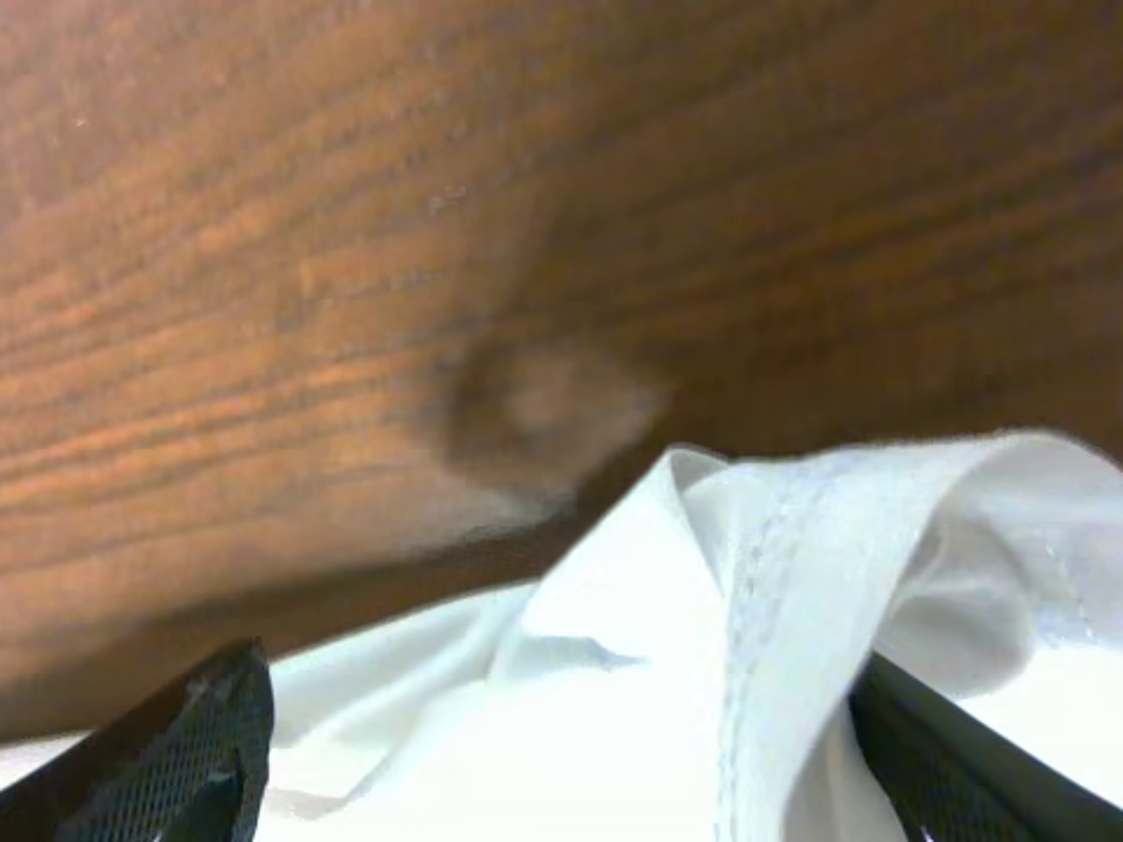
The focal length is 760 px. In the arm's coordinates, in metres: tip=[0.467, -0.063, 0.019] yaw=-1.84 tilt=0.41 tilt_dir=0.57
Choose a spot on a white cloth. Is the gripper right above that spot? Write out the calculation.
White cloth: at (600, 702)
Going straight down, the gripper lands at: (580, 621)
Error right in the image ≈ 0.003 m
Error up in the image ≈ -0.014 m
Image right, in the arm's axes = (cos(yaw), sin(yaw)) = (cos(-1.84), sin(-1.84)) = (-0.266, -0.964)
Image up, in the arm's axes = (-sin(yaw), cos(yaw)) = (0.964, -0.266)
Move = error right * image right + error up * image up = 0.003 * (-0.266, -0.964) + (-0.014) * (0.964, -0.266) = (-0.014, 0.001) m
Goal = tip + move = (0.467, -0.063) + (-0.014, 0.001) = (0.453, -0.062) m
Distance to move = sqrt((-0.014)^2 + 0.001^2) = 0.014 m
Lined up (within 0.02 m)? 0.014 < 0.02, so yes
